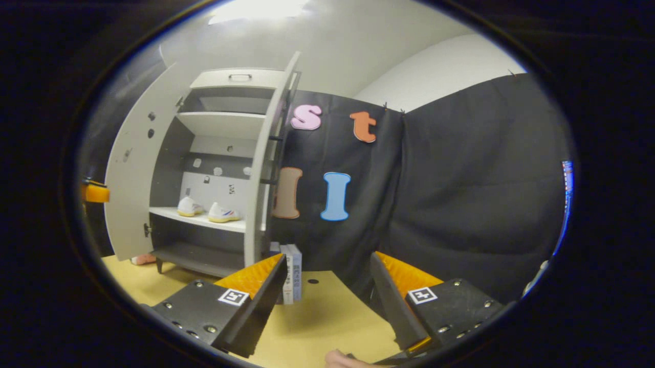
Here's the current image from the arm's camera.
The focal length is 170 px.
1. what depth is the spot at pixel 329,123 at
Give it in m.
about 1.025 m
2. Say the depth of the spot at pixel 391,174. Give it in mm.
about 1082 mm
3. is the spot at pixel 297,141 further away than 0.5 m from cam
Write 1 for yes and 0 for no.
1
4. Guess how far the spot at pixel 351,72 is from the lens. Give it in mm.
about 1701 mm
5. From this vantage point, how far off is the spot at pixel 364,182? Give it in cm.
about 103.8 cm
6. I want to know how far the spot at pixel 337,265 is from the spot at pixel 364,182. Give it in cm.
about 63.5 cm
